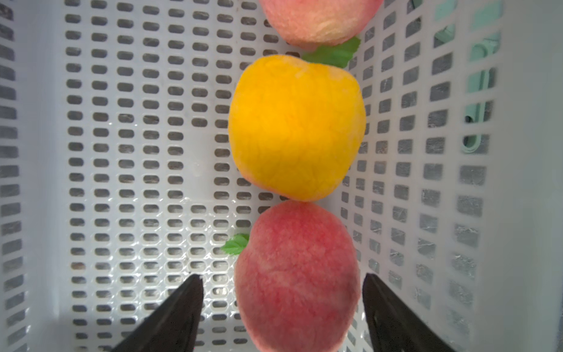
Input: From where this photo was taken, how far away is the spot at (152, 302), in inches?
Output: 5.9 inches
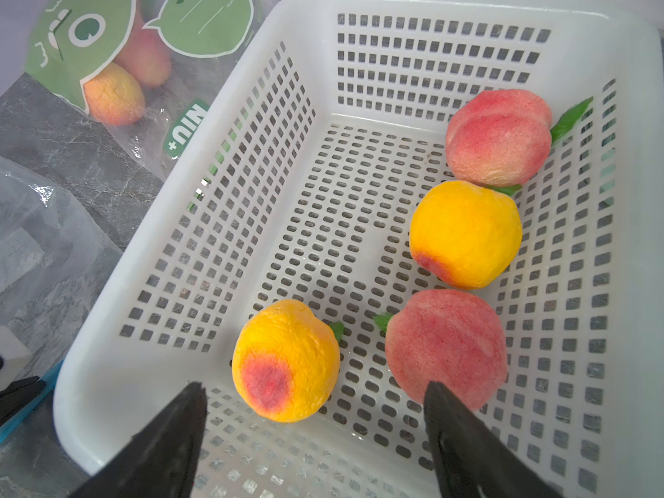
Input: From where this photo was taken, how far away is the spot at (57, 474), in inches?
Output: 8.8 inches
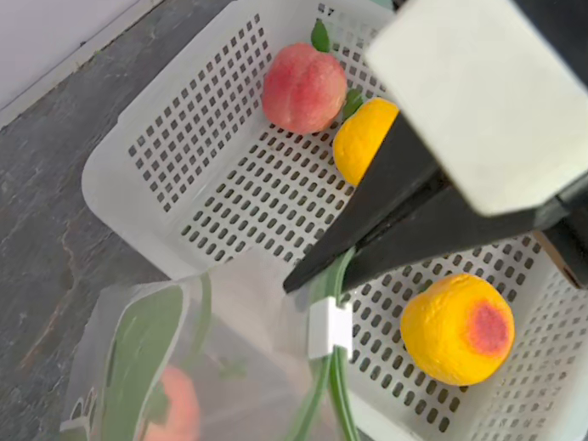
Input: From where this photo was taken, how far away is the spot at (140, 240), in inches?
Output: 15.2 inches
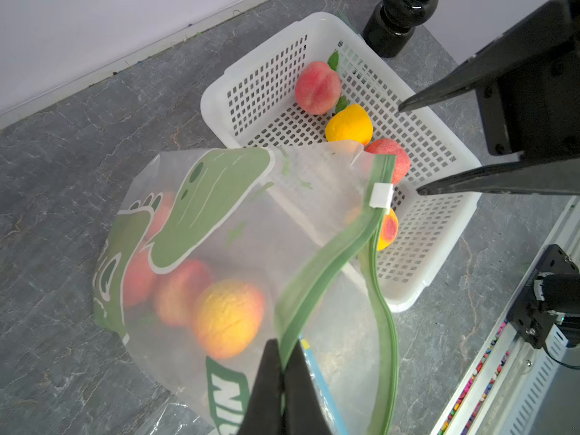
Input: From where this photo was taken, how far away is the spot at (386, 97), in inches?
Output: 15.2 inches
